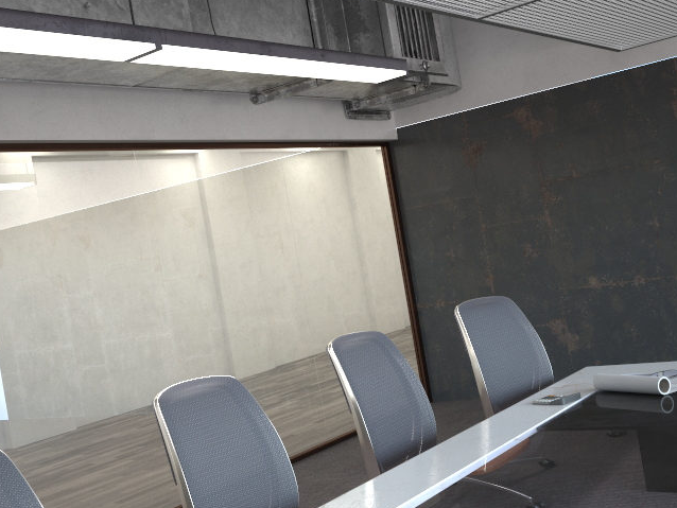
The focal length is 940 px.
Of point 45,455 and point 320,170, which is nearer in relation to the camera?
point 45,455

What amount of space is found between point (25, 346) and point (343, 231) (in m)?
3.34

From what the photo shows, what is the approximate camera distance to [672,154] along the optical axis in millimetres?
7315

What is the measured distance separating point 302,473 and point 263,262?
159cm

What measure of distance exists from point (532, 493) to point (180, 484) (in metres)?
1.03

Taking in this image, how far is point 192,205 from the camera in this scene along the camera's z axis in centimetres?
655

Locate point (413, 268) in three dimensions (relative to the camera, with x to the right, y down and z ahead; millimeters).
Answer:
(687, 137, 8722)

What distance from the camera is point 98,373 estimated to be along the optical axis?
5686 mm

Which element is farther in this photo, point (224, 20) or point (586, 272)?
point (586, 272)

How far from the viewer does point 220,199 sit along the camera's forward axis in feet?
22.3

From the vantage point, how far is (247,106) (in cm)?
699

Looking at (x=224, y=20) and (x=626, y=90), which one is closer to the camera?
(x=224, y=20)

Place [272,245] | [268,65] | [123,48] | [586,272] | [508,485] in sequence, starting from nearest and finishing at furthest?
[508,485]
[123,48]
[268,65]
[272,245]
[586,272]

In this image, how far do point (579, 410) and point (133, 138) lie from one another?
3.52 metres

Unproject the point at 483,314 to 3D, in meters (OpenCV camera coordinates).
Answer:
(0.70, 0.29, 4.59)

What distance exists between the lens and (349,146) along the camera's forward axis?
325 inches

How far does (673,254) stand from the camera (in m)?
7.38

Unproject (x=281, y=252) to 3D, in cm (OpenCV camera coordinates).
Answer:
(-44, -1, 728)

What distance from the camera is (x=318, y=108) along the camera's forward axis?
7731 millimetres

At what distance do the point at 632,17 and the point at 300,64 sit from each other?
5.06 feet

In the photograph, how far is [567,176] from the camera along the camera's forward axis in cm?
780

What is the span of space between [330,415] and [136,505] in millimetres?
2110

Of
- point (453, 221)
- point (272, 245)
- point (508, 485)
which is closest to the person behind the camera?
point (508, 485)
